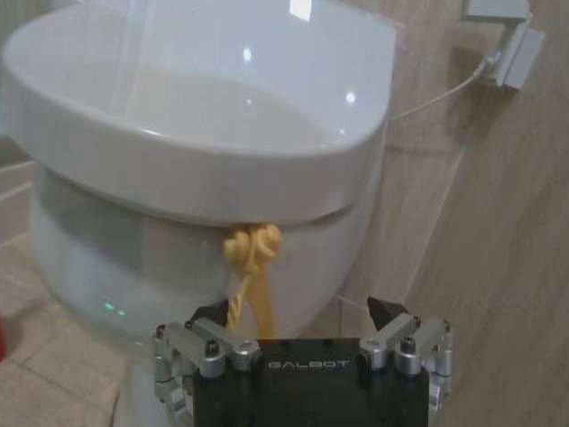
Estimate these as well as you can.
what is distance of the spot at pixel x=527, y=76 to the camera 0.603 m or so.
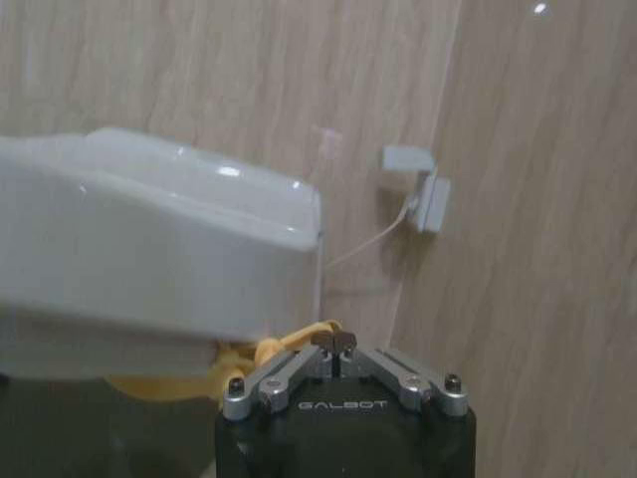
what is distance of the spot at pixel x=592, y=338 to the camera 0.355 m or so.
